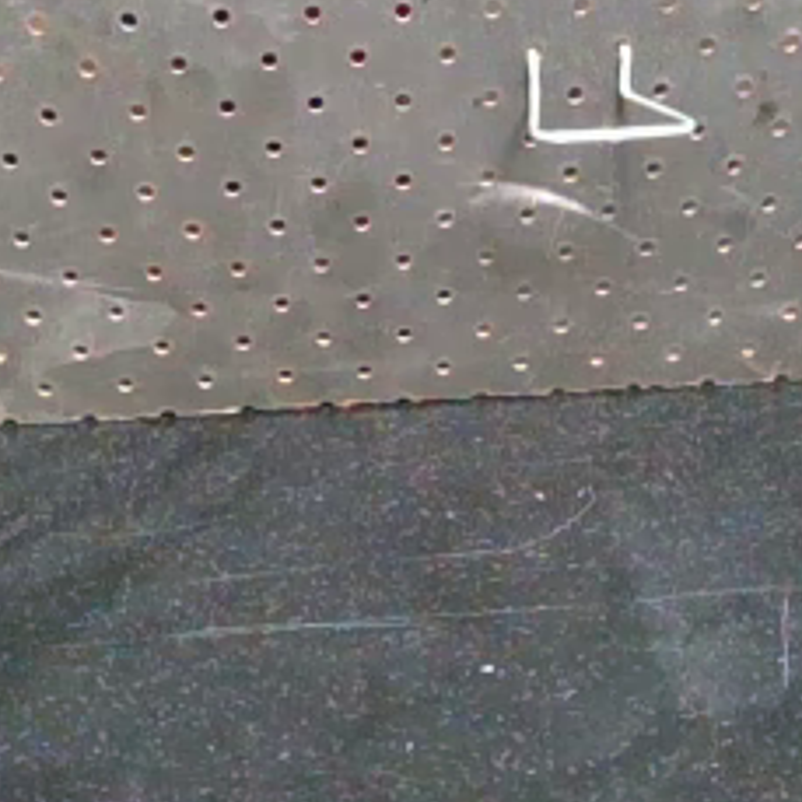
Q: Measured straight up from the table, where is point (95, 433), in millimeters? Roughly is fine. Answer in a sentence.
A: It's 0 mm up.
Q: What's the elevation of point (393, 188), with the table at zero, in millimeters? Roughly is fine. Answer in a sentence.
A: It's 77 mm up.
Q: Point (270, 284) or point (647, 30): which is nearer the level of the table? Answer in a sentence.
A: It's point (270, 284).
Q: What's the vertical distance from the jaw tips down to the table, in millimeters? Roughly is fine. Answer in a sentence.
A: The tips are 149 mm up.
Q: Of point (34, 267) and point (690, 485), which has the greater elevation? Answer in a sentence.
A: Point (34, 267) is higher.
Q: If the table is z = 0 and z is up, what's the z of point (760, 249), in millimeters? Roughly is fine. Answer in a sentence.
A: Its height is 50 mm.
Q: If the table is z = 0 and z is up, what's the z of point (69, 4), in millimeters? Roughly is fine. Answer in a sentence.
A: It's 136 mm up.
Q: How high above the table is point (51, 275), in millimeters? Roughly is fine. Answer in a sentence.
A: It's 53 mm up.
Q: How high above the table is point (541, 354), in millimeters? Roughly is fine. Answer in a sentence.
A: It's 16 mm up.
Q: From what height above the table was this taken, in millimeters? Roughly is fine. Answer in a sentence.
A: It's 230 mm up.
